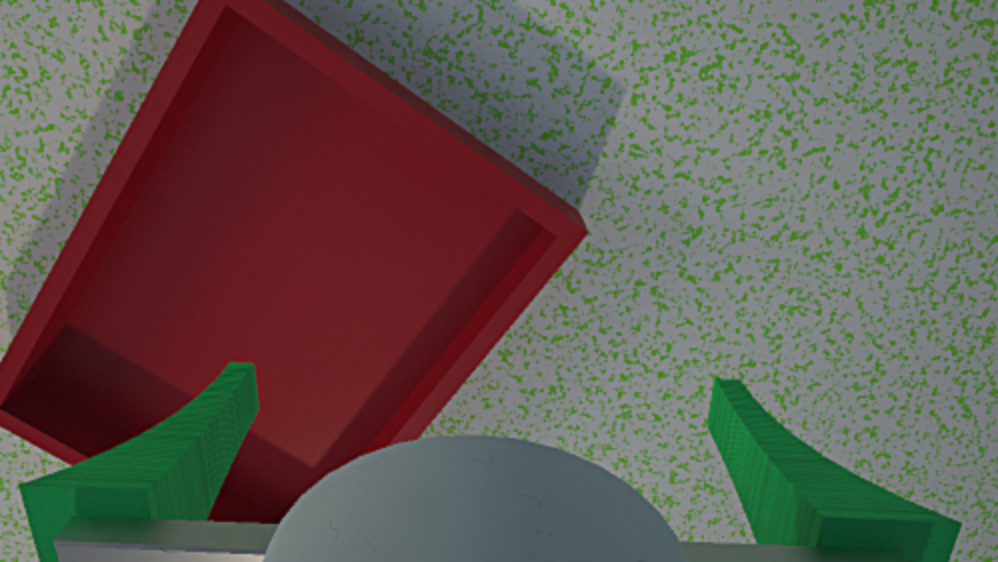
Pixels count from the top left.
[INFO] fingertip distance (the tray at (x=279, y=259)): 10 cm
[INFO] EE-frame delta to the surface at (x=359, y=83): Left: 4 cm / up: 6 cm / forward: 5 cm
